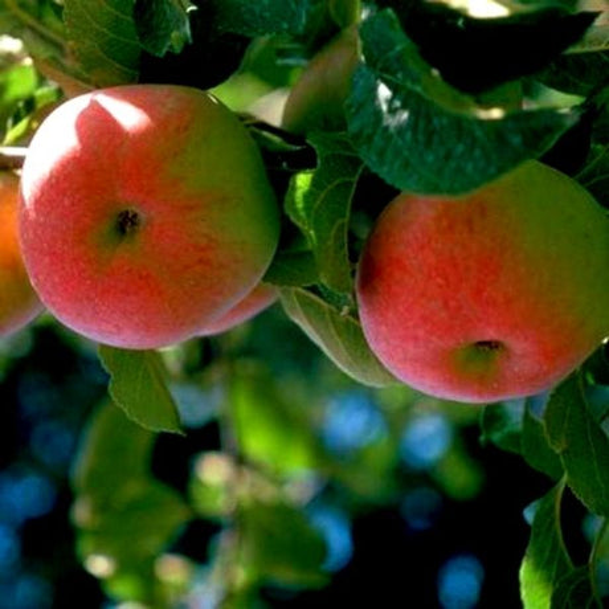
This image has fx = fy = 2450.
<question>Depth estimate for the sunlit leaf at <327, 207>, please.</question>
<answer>~71.3 cm</answer>
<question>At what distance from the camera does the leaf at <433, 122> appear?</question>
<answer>~64.1 cm</answer>
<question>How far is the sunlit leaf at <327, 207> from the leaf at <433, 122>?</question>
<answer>~7.9 cm</answer>
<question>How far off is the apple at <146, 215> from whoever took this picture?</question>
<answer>~70.5 cm</answer>
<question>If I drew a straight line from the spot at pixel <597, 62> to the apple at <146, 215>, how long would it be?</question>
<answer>~15.5 cm</answer>
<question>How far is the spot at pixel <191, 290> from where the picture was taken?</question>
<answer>~71.3 cm</answer>
